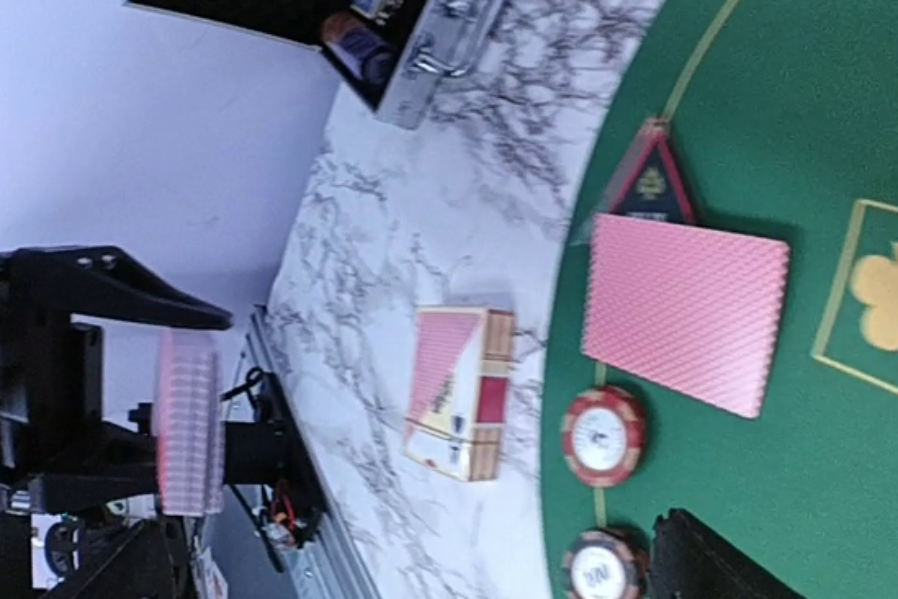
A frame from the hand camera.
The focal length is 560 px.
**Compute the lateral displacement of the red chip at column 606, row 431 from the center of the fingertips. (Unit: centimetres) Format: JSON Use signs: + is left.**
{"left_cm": -8.0}

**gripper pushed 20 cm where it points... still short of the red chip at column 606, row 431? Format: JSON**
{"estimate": false}

